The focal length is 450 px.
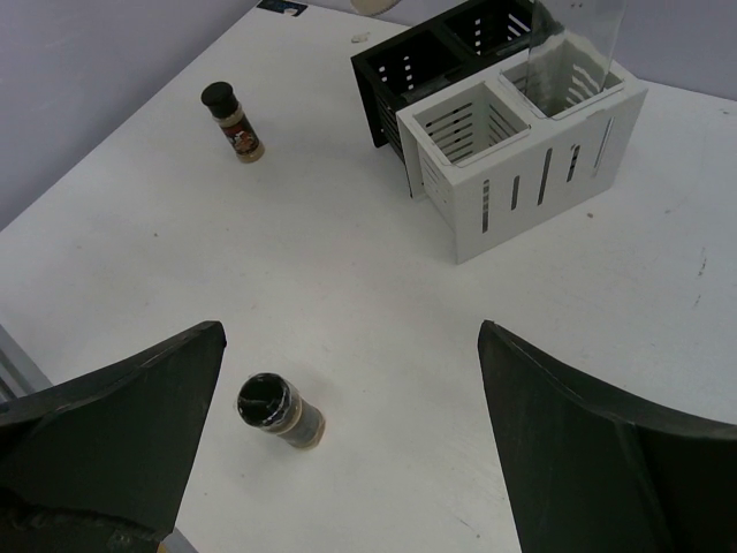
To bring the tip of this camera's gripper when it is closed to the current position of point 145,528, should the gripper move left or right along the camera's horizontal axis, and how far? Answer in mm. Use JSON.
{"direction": "left", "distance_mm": 44}

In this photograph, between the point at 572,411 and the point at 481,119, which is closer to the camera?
the point at 572,411

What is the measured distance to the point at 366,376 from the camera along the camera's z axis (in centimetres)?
43.8

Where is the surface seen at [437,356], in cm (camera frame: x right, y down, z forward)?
(6.5, 7.0, 43.3)

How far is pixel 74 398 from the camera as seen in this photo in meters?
0.083

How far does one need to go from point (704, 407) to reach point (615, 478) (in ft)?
1.256

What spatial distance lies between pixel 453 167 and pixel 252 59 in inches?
21.33

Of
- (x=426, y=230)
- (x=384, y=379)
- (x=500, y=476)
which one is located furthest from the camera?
(x=426, y=230)

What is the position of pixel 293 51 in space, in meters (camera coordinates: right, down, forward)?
(-0.125, -0.384, 0.741)

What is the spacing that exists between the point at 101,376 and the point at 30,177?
2.591 feet

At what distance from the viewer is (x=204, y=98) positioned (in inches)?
21.52

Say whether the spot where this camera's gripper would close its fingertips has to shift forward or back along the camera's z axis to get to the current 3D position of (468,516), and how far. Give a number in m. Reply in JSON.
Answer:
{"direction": "forward", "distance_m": 0.211}

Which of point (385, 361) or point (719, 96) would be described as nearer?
point (385, 361)

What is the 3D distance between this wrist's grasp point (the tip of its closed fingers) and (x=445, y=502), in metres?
0.283

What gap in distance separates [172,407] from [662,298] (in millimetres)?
441

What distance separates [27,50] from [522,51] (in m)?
0.670

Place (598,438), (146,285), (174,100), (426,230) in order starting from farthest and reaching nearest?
1. (174,100)
2. (146,285)
3. (426,230)
4. (598,438)

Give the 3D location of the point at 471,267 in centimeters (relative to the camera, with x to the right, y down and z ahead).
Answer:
(10.7, -1.6, 47.2)

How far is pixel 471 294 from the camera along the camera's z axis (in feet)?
1.499

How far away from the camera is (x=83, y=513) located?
0.078 metres

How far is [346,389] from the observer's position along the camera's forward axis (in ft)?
1.430

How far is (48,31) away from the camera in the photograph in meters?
0.640

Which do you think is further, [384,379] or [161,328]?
[161,328]

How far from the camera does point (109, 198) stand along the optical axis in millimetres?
657

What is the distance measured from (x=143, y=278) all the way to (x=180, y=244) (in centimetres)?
6.1

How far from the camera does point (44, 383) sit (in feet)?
1.698

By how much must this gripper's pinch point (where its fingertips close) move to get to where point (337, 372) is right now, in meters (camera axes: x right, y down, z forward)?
(-0.024, 0.072, 0.297)
